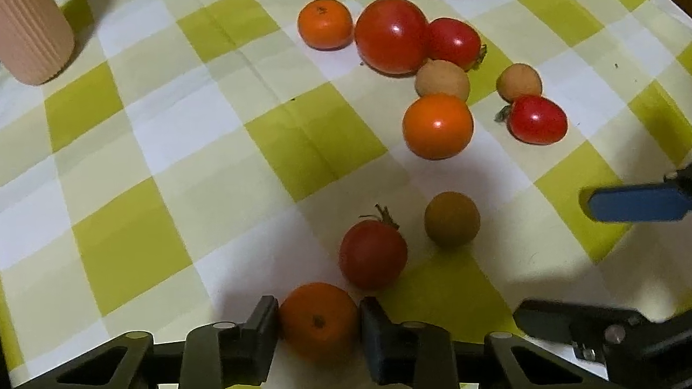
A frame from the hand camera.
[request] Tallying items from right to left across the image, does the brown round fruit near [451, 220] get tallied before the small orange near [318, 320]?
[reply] yes
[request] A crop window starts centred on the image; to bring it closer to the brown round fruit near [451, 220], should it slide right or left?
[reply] right
